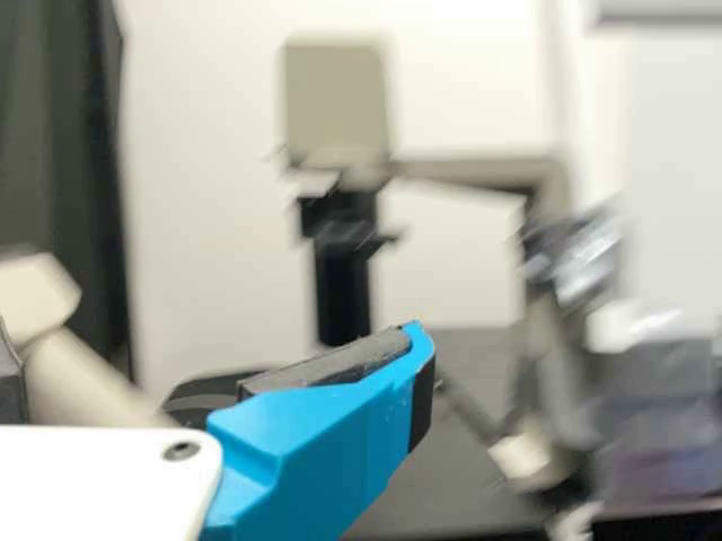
How far does the surface at x=700, y=515 lie from the point of view of this shot, in inches? Roughly is fine.
Answer:
13 inches
Depth ordering question: the surface at x=148, y=92 in front of the surface at x=581, y=335 relative to the camera? Answer yes or no.
Answer:
no
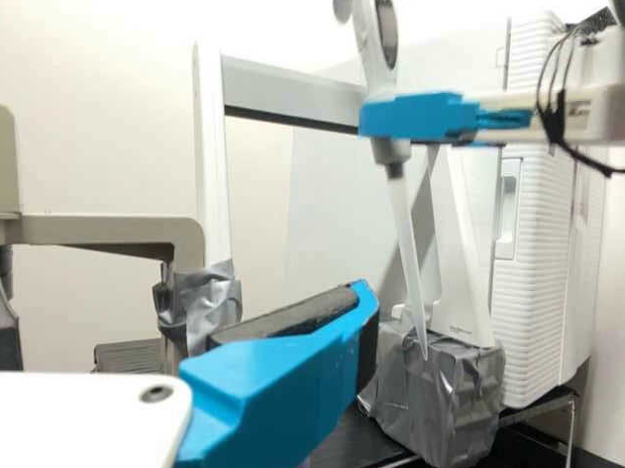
How far does the surface at x=504, y=432 lie from the point of view of this shot, in inches? Roughly is fine.
Answer:
28 inches
Depth ordering question: the surface at x=120, y=172 in front of the surface at x=471, y=32 relative to the camera? Answer yes or no.
Answer:
no
